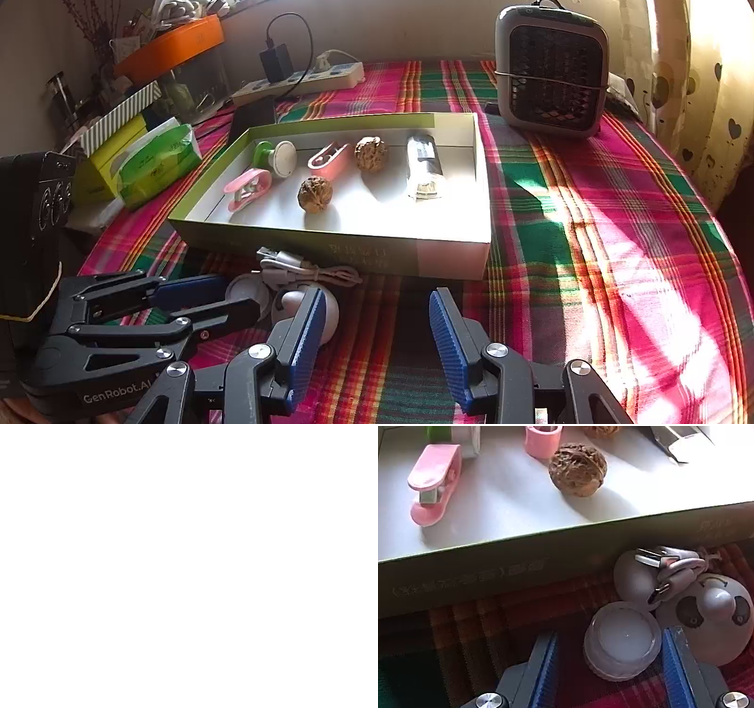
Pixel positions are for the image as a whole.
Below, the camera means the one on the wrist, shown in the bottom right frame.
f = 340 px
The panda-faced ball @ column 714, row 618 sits 13.1 cm from the camera.
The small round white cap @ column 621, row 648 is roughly 2.8 cm across.
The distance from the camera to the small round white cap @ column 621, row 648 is 11.7 cm.
